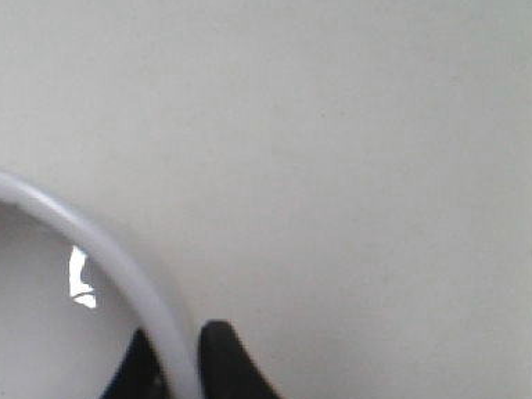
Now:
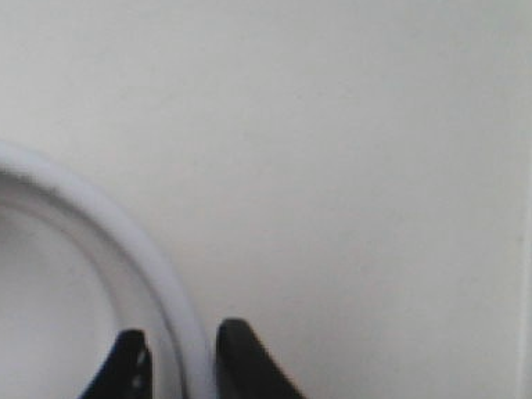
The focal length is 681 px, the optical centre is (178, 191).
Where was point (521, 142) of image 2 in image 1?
[518, 154]
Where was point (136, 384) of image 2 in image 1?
on the gripper
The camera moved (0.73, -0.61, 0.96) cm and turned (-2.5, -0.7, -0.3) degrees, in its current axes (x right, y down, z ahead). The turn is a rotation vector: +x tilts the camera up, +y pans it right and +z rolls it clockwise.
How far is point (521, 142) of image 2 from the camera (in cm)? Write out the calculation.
Same point in image 1: (518, 154)
Lens distortion: small
Without the rotation = (518, 154) rotated by (2.5, 0.7, 0.3) degrees = (530, 126)
Disparity in y = 126 - 142 = -16 px
Pixels from centre = 126 - 191 = -65 px
Depth = (focal length · move down - pixels from centre · move ahead) / disparity = (681 · (-0.61) - (-65) · 0.96) / (-16) = (-415.41 - (-62.4)) / (-16) = -353.01 / (-16) = 22.1 cm
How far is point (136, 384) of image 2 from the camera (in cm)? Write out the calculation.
Same point in image 1: it moves with the camera, so can't triangulate
Depth ≈ 9.3 cm
